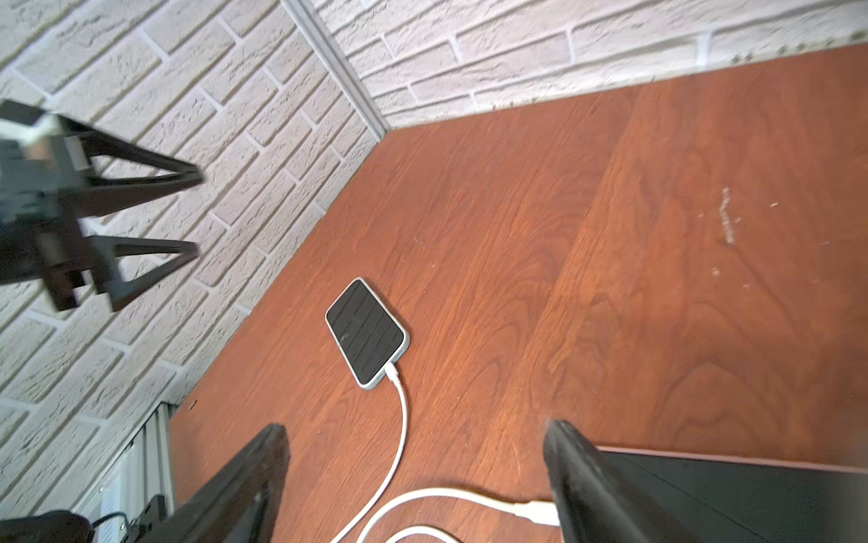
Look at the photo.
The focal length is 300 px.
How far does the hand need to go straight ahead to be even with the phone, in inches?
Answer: 9.1
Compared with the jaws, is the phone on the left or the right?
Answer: left
